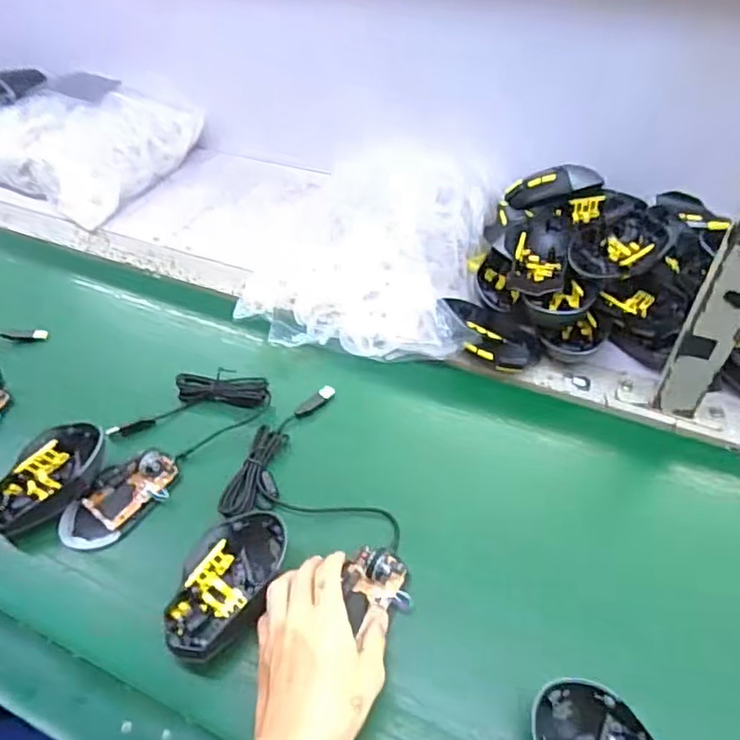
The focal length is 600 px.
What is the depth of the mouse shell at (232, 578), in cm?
47.9
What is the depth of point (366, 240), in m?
0.694
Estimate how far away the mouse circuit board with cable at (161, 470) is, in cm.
58.3
